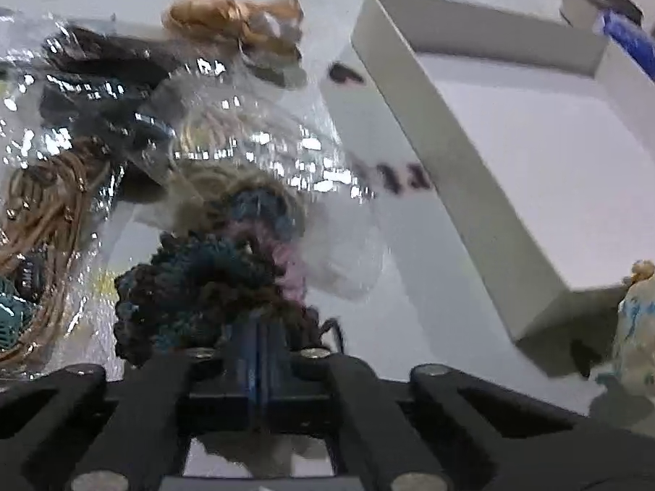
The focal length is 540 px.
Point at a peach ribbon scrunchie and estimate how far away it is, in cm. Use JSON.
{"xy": [206, 16], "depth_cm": 34.8}
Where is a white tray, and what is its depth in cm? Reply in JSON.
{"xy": [568, 173], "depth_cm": 37.2}
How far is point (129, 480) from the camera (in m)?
0.062
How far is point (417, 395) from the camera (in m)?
0.089
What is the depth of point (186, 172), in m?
0.250
